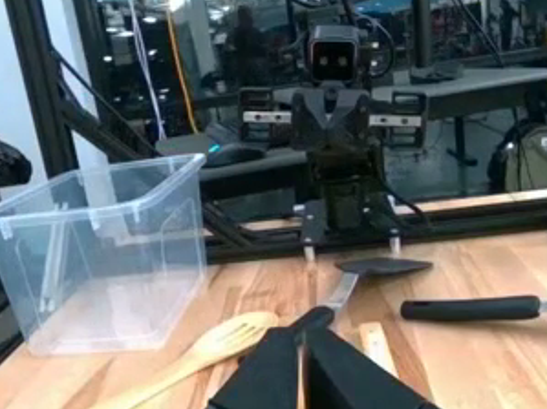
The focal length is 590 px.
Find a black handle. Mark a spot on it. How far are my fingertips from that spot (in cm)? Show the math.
Where the fingertips would meet: at (305, 347), depth: about 10.9 cm
Black handle: at (504, 307), depth: about 50.9 cm
Forward = object depth - fingertip depth = 50.9 - 10.9 = 40.0 cm
Right of the fingertips: about 21.0 cm
Down from the fingertips: about 3.4 cm
Total distance = sqrt(forward^2 + right^2 + down^2) = sqrt(40.0^2 + 21.0^2 + 3.4^2) = 45.3 cm
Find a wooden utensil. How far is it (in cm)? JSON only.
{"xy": [227, 340], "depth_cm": 56.2}
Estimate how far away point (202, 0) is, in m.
3.85
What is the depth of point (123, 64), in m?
3.98
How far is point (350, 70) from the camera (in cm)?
58.3
